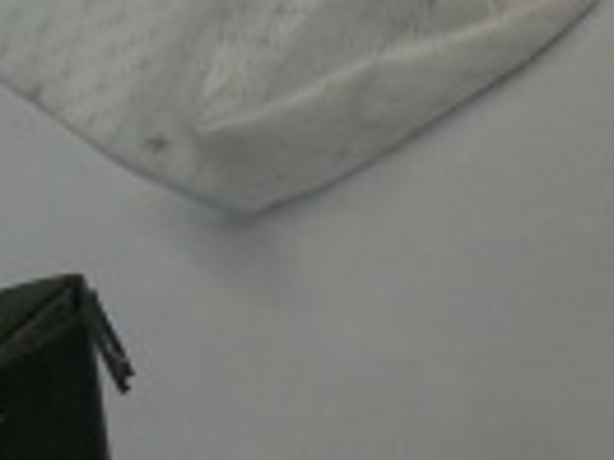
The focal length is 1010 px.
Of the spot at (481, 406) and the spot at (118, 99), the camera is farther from the spot at (118, 99).
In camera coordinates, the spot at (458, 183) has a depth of 16.5 cm.
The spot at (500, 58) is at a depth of 16.7 cm.
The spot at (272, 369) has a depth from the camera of 15.5 cm.
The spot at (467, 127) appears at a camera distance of 16.8 cm.
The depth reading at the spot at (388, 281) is 15.9 cm.
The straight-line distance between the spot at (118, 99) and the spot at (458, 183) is 5.9 cm.
